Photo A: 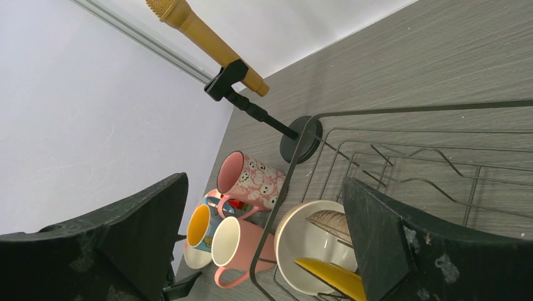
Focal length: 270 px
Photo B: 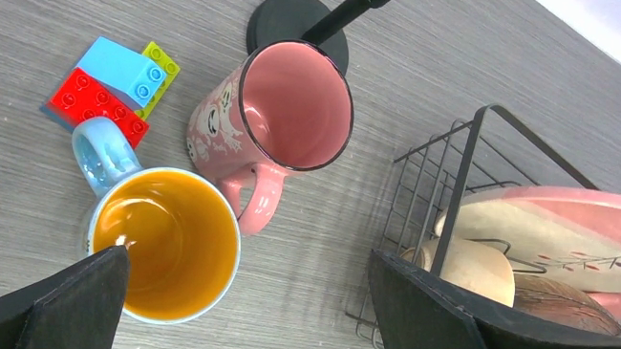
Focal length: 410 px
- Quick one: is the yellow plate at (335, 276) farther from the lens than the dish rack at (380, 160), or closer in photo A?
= closer
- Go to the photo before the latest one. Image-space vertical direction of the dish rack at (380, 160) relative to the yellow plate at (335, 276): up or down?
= up
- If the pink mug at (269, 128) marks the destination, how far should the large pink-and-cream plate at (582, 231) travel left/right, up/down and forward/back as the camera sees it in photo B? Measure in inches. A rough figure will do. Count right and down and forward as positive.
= [-10, -4, +2]
